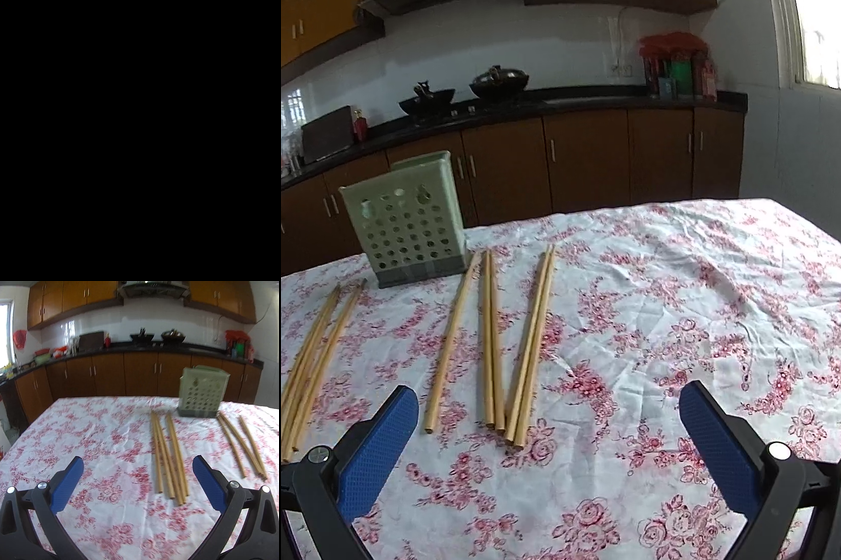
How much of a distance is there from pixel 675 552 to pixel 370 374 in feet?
0.917

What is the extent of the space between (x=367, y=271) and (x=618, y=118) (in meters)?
1.354

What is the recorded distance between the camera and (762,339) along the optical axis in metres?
0.240

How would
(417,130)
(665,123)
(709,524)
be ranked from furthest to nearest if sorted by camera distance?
(665,123) → (417,130) → (709,524)

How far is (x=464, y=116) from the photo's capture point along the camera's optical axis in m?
1.320

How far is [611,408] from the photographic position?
0.671 feet

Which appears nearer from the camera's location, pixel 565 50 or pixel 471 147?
pixel 471 147

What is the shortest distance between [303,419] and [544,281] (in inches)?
11.18

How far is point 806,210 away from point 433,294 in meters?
1.640

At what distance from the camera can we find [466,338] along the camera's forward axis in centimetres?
27.8

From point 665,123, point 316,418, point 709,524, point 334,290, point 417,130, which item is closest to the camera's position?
point 709,524

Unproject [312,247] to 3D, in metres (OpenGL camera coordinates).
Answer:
(-1.401, 0.207, -1.367)

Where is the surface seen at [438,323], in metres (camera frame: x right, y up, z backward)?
(-0.123, -0.043, -0.298)

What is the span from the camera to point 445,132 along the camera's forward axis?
1262 mm

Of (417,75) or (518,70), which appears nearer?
(518,70)

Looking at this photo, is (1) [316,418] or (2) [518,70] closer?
(1) [316,418]

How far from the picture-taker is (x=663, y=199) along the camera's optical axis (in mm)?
1638

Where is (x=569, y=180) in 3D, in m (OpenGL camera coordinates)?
(0.042, 0.489, -1.505)

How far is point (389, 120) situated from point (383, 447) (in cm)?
213.3

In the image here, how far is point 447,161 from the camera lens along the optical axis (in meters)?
0.327

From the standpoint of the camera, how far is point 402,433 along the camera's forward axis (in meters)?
0.091

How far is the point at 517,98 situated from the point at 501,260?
4.833 feet

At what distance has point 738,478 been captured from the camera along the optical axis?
0.061 metres
